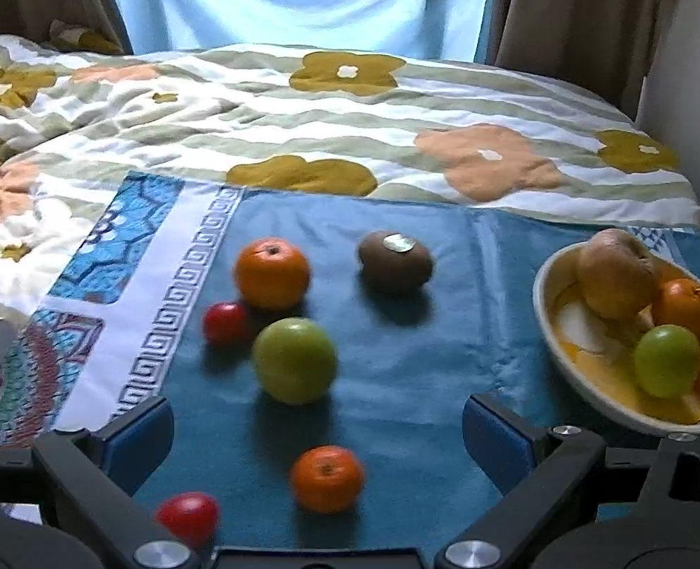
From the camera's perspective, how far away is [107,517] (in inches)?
2.61

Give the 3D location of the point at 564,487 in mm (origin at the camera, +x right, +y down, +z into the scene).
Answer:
(36, 34, 79)

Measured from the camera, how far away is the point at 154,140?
99.1cm

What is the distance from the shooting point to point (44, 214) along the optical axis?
31.57 inches

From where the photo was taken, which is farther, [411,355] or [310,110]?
[310,110]

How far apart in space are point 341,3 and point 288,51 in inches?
14.60

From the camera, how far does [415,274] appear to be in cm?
40.4

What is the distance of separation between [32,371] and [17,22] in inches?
67.12

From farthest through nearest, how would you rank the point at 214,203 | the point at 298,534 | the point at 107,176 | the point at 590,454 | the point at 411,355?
1. the point at 107,176
2. the point at 214,203
3. the point at 411,355
4. the point at 298,534
5. the point at 590,454

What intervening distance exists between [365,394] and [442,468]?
0.07 meters

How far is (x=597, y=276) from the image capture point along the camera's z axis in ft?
1.25

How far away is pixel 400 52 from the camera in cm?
163.0

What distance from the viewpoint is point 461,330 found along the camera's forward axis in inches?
15.56

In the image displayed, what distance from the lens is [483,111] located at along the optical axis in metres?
1.13

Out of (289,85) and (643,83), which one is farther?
(643,83)

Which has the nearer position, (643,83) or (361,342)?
(361,342)

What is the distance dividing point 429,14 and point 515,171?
0.89 m

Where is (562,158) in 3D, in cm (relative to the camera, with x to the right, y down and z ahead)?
(44.8, -26.2, 101.9)

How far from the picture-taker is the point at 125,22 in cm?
154.1

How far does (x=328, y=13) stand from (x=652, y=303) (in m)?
1.49

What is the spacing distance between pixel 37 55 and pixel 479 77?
1.26m

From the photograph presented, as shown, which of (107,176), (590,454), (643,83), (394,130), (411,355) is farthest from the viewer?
(643,83)

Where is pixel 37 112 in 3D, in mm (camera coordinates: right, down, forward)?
(-711, -398, 1009)
